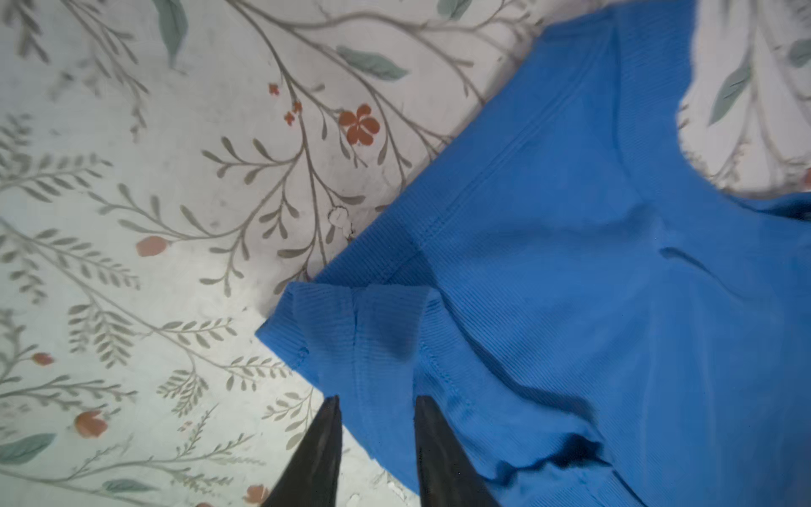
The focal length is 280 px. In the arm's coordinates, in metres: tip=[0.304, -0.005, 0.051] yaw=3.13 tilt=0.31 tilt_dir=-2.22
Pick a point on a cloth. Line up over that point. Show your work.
Cloth: pixel (595, 317)
Where the gripper would land: (363, 342)
Offset right in the picture ≈ 0.131 m
Offset up in the picture ≈ 0.002 m
Picture right, in the arm's axes = (cos(yaw), sin(yaw)) = (cos(3.13), sin(3.13)) = (-1.000, 0.012)
Picture up, in the arm's axes = (-sin(yaw), cos(yaw)) = (-0.012, -1.000)
Move = offset right × picture right + offset up × picture up = 0.131 × (-1.000, 0.012) + 0.002 × (-0.012, -1.000) = (-0.131, 0.000) m
New position = tip + move = (0.304, -0.005) + (-0.131, 0.000) = (0.173, -0.005) m
Distance to move = √((-0.131)² + 0.000²) = 0.131 m
Already lined up (within 0.02 m)? 0.131 ≥ 0.02, so no
